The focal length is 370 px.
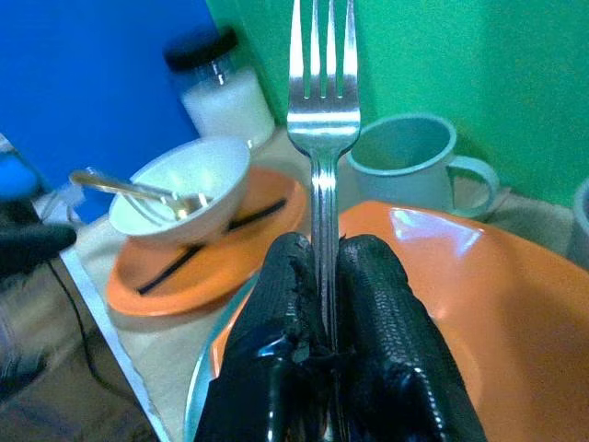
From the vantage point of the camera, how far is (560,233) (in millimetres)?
277

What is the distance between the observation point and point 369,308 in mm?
68

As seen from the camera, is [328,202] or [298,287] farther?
[328,202]

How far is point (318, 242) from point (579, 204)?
0.191 meters

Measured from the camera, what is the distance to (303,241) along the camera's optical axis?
9.4 centimetres

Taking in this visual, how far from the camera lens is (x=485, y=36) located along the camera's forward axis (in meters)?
0.265

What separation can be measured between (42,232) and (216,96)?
0.326 m

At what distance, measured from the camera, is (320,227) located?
0.329 ft

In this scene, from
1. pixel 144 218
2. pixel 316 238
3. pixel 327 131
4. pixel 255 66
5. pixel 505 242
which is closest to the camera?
pixel 316 238

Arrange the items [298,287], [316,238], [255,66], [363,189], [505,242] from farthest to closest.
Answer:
1. [255,66]
2. [363,189]
3. [505,242]
4. [316,238]
5. [298,287]

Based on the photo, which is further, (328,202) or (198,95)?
(198,95)

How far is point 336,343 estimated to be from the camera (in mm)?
79

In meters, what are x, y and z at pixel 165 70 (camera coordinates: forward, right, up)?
(0.522, -0.181, 0.206)

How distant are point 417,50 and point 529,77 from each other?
92 mm

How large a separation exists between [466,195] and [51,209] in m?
0.555

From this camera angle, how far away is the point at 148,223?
1.329 ft

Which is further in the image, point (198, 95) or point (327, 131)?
point (198, 95)

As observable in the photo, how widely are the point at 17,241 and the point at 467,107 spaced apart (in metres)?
0.327

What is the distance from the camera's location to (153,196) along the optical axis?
0.414 metres

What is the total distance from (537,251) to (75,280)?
18.39 inches

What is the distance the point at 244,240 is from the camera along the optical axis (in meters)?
0.379

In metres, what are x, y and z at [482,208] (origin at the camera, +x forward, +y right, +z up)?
(0.289, 0.146, 0.007)

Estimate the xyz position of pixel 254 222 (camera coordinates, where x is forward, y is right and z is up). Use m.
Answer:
(0.397, -0.042, -0.005)
